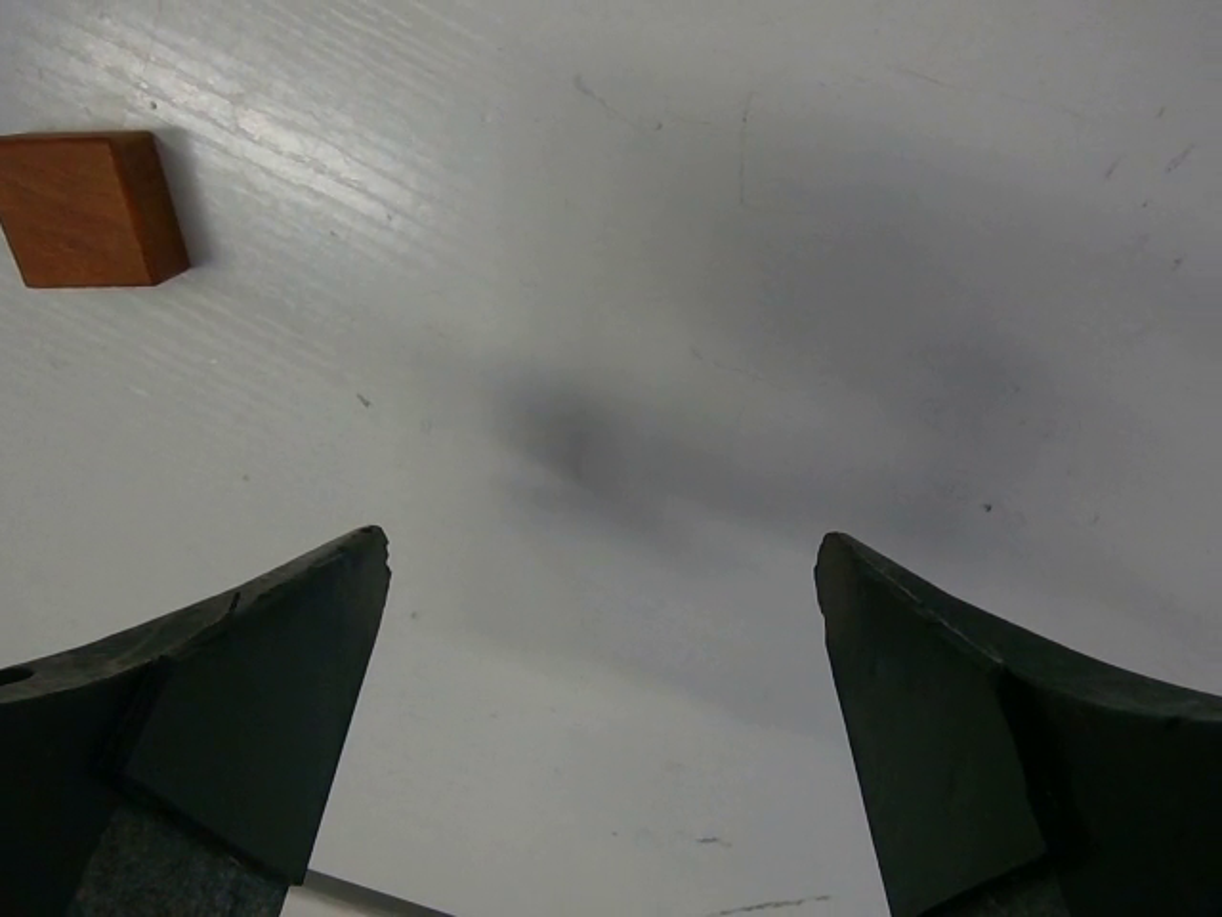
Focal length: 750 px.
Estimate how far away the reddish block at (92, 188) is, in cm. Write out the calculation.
Physical size ≈ 3.1 cm
Edge pixels: (91, 132), (96, 286)
Size in pixels = √((96 - 91)² + (286 - 132)²) = 154 px
Distance = focal length × physical size / size in pixels = 750 × 3.1 / 154 = 15.1 cm
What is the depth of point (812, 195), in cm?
16.2
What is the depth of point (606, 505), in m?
0.200
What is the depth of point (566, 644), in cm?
22.4
